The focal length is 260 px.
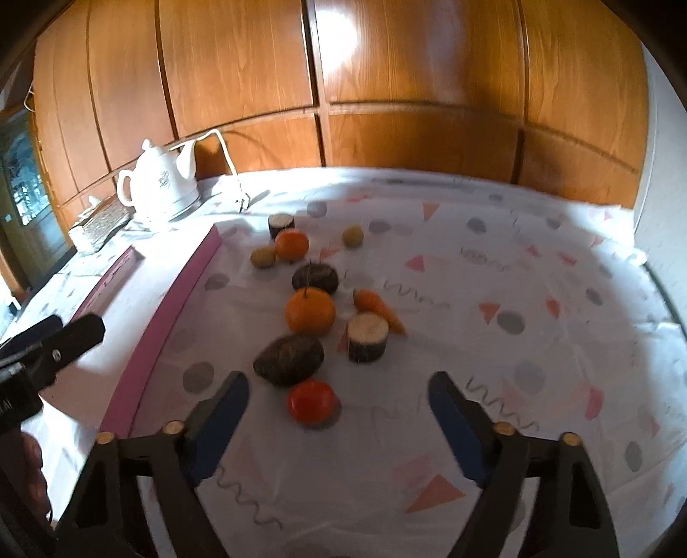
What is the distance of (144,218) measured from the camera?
17.08 inches

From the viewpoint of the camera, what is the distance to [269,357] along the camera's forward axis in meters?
0.174

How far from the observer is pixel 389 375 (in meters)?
0.184

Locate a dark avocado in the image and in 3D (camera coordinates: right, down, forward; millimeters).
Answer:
(289, 357), at (-32, 39, 170)

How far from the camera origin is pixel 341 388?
18.0cm

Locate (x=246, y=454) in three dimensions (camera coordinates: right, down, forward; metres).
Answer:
(-0.059, 0.100, 0.143)

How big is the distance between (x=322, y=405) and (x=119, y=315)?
0.957ft

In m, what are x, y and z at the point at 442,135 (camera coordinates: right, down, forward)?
(0.190, -0.298, 0.388)

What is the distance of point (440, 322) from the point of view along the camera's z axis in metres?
0.217

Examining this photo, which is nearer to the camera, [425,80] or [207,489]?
[207,489]

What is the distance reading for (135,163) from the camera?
1.783 feet

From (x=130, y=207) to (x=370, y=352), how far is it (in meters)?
0.809

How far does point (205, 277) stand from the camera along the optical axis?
0.937 ft

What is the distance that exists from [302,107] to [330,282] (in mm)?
400

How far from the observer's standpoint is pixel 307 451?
0.145m

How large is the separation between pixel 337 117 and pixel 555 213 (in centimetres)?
45.5

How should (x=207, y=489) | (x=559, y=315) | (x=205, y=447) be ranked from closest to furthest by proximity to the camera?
(x=205, y=447) < (x=207, y=489) < (x=559, y=315)

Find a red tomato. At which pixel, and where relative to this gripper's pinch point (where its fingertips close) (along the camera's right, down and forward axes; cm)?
[312, 400], offset (-1.6, 2.5, 2.4)

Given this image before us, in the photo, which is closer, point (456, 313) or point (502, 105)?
point (456, 313)
